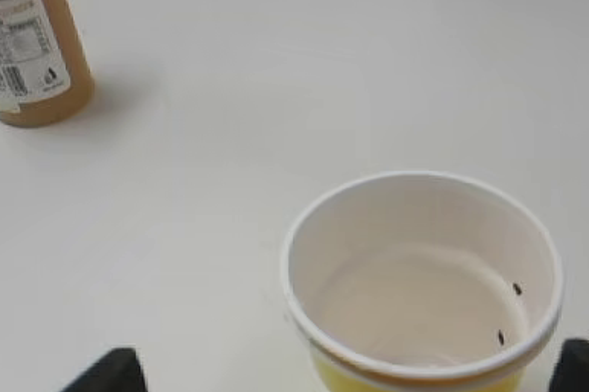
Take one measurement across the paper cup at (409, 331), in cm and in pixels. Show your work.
Physical size ≈ 6.4 cm
Opposite edges: (318, 368), (560, 270)
Size in pixels = √((560 - 318)² + (368 - 270)²) = 261 px
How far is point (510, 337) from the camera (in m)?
0.209
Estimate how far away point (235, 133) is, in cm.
35.8
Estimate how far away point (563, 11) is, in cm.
42.7
